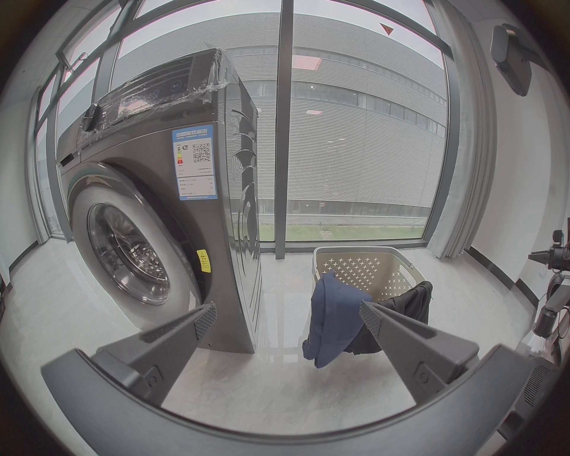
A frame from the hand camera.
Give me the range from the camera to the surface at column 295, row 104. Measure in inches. About 30.8 in.
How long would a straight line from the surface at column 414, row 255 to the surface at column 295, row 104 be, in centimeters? Roughly 149.1 cm in a straight line.
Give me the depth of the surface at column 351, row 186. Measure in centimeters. The camera is 102.9 cm from the surface at column 351, row 186.
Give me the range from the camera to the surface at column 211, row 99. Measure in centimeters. Around 15.7 cm.
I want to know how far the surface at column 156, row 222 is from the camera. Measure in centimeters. Roughly 19.1 cm from the viewpoint.
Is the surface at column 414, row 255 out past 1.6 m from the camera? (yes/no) No.
